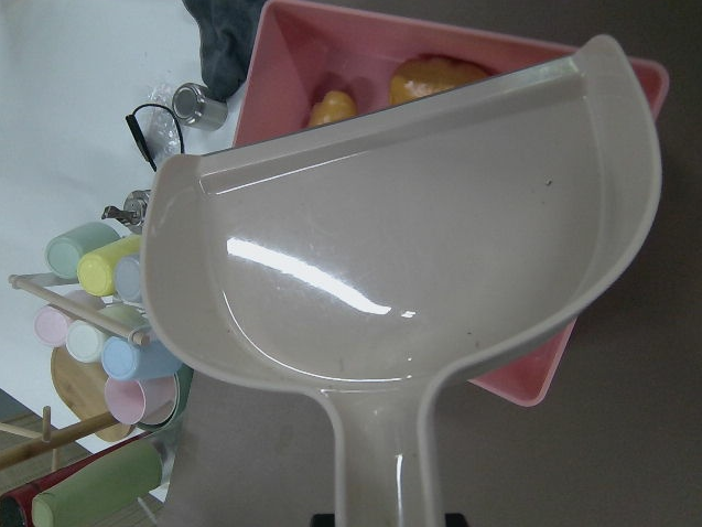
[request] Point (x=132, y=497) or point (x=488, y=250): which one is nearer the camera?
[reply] point (x=488, y=250)
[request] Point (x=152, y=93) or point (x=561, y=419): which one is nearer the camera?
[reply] point (x=561, y=419)
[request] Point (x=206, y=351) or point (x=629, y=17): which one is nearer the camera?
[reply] point (x=206, y=351)
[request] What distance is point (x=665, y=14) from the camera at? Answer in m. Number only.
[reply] 0.470
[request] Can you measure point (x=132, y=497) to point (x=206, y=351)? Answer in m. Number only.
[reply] 0.521
